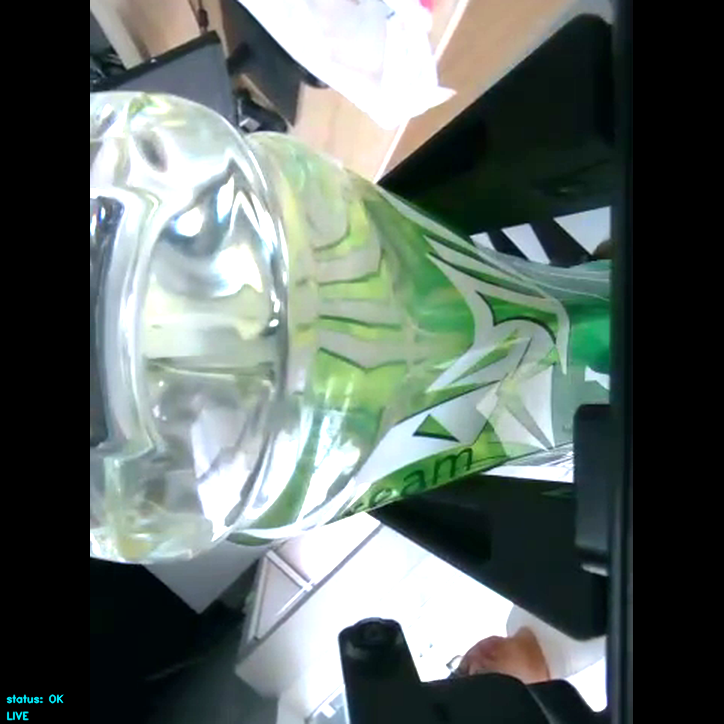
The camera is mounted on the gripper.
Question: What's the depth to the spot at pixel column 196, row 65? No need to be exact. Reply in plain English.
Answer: Roughly 0.78 metres from the viewpoint.

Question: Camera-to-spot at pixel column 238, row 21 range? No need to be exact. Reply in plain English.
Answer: It's roughly 0.85 metres from the lens.

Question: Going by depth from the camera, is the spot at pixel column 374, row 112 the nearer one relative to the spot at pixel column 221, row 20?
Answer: Yep.

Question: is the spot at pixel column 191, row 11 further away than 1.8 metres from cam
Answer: Nope.

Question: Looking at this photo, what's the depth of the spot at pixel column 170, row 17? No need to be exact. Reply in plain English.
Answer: It's roughly 1.00 metres from the lens.

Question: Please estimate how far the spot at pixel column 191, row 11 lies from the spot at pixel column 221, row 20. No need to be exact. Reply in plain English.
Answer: Around 0.18 metres, point to point.

